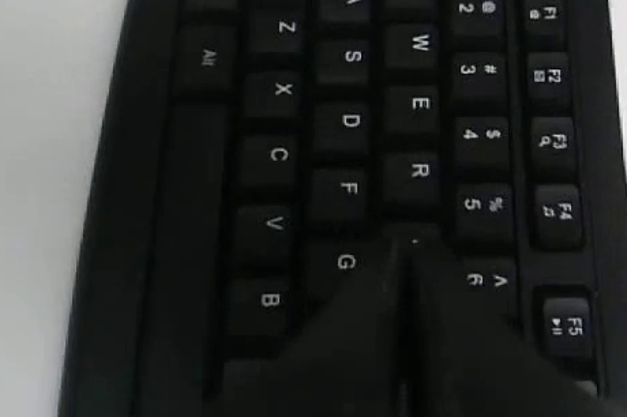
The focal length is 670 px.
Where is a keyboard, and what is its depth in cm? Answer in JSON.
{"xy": [363, 57], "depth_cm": 18.7}
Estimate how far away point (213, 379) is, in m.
0.163
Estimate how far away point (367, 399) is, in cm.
6.7
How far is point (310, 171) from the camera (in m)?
0.180
